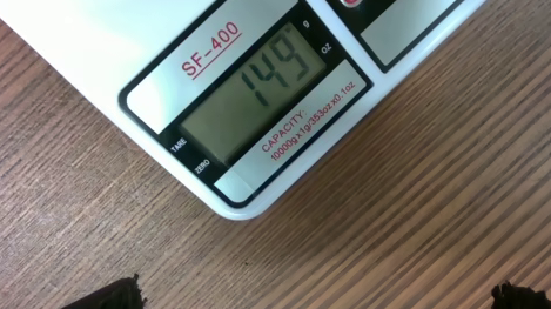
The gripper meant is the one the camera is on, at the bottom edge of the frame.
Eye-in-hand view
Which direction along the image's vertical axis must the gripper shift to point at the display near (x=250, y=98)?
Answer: up
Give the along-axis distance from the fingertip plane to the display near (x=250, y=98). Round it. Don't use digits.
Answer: six centimetres
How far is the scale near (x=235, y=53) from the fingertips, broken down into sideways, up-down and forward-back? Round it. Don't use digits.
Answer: three centimetres left / five centimetres up / six centimetres forward
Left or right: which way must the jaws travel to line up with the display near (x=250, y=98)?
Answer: left
